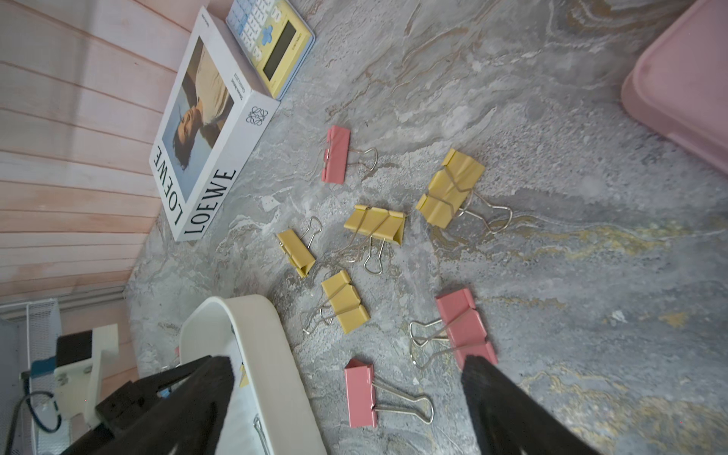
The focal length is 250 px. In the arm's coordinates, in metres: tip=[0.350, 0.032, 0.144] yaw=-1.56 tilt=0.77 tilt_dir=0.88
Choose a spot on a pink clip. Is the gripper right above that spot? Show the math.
Pink clip: pixel (361, 394)
Where the gripper would land: (444, 299)
Error right in the picture: about -0.078 m
Error up in the picture: about -0.099 m
Picture right, in the arm's axes = (cos(yaw), sin(yaw)) = (cos(-1.56), sin(-1.56)) = (0.011, -1.000)
Picture up, in the arm's axes = (-sin(yaw), cos(yaw)) = (1.000, 0.011)
Move = error right * picture right + error up * picture up = -0.078 * (0.011, -1.000) + (-0.099) * (1.000, 0.011) = (-0.100, 0.077) m
Goal = tip + move = (0.350, 0.032) + (-0.100, 0.077) = (0.250, 0.109) m
Distance to move = sqrt((-0.100)^2 + 0.077^2) = 0.126 m
Lined up (within 0.02 m)? 0.126 >= 0.02, so no
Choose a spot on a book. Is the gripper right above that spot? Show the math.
Book: pixel (205, 138)
Where the gripper would land: (444, 299)
Error right in the picture: about -0.309 m
Error up in the picture: about 0.158 m
Picture right, in the arm's axes = (cos(yaw), sin(yaw)) = (cos(-1.56), sin(-1.56)) = (0.011, -1.000)
Picture up, in the arm's axes = (-sin(yaw), cos(yaw)) = (1.000, 0.011)
Move = error right * picture right + error up * picture up = -0.309 * (0.011, -1.000) + 0.158 * (1.000, 0.011) = (0.155, 0.311) m
Goal = tip + move = (0.350, 0.032) + (0.155, 0.311) = (0.505, 0.343) m
Distance to move = sqrt(0.155^2 + 0.311^2) = 0.347 m
Lined up (within 0.02 m)? 0.347 >= 0.02, so no
